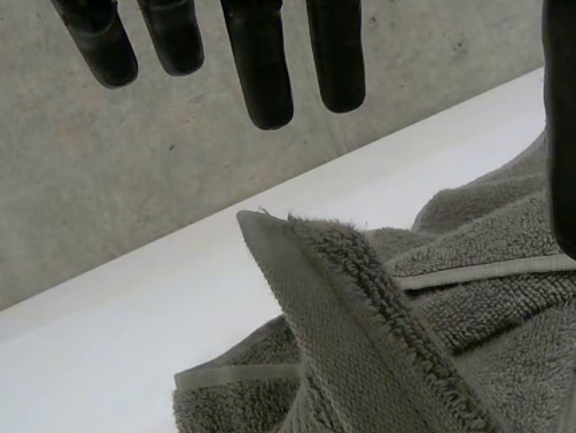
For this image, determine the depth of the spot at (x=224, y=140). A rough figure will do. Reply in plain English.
From the lens, the spot at (x=224, y=140) is about 69 centimetres away.
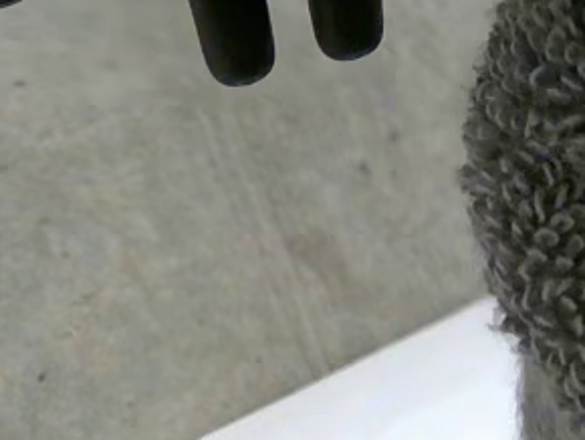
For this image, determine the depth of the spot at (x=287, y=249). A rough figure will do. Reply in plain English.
From the lens, the spot at (x=287, y=249) is about 68 centimetres away.
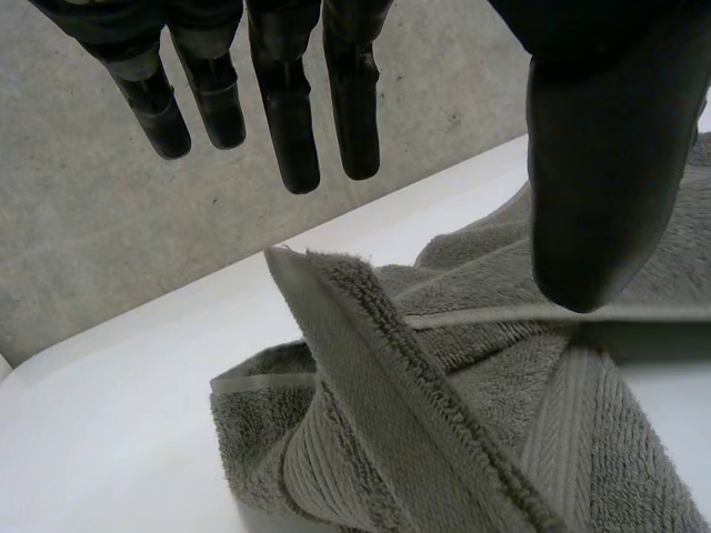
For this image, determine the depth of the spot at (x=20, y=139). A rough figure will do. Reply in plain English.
From the lens, the spot at (x=20, y=139) is about 56 centimetres away.
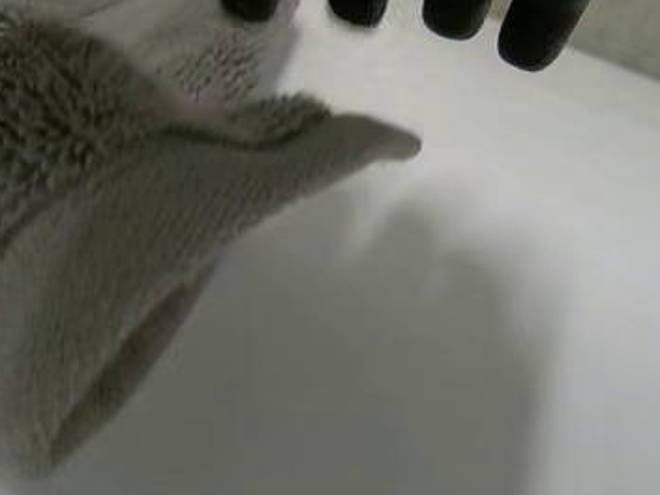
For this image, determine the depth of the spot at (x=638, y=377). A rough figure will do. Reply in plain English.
From the lens, the spot at (x=638, y=377) is about 19 centimetres away.
